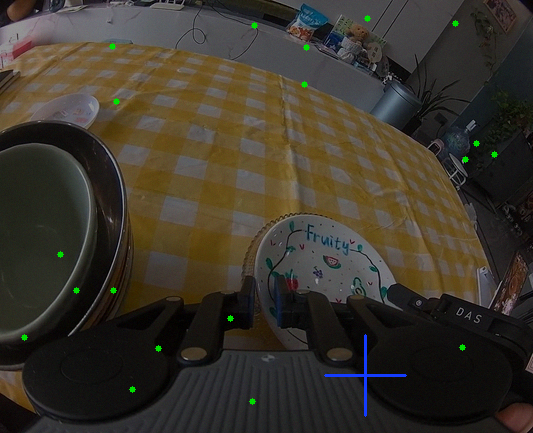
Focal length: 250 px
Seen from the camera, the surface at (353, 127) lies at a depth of 437 mm.
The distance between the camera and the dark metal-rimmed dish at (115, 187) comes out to 95 mm.
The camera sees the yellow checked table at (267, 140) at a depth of 305 mm.
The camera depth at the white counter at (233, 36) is 1118 mm.
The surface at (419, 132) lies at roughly 1856 mm from the camera.
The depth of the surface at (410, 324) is 72 mm.
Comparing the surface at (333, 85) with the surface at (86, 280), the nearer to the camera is the surface at (86, 280).
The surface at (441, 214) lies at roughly 408 mm from the camera.
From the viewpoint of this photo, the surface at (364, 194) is 323 mm away.
